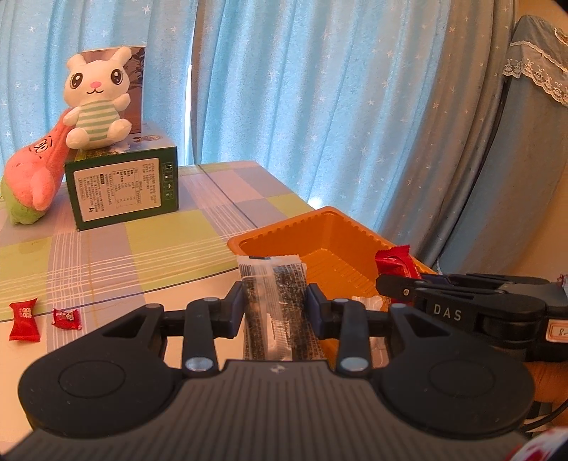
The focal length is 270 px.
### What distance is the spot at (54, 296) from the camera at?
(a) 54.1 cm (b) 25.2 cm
(b)

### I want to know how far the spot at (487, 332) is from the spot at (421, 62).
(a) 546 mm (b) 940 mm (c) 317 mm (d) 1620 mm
(b)

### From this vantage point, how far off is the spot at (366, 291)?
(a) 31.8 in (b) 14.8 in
(b)

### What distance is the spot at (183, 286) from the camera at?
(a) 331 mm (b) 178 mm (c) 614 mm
(a)

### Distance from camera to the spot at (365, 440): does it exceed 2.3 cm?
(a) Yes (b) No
(a)

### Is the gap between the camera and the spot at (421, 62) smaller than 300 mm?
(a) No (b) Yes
(a)

